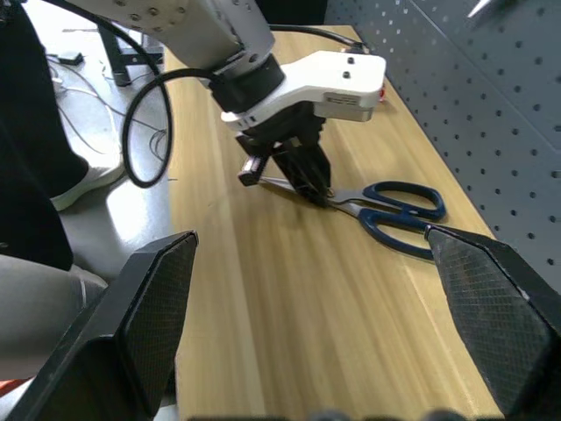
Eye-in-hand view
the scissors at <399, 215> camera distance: 31.3 centimeters
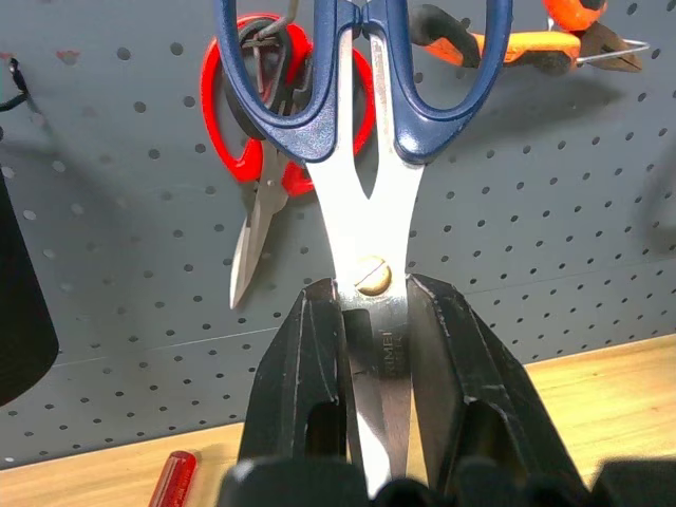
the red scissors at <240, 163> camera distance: 22.3 centimeters
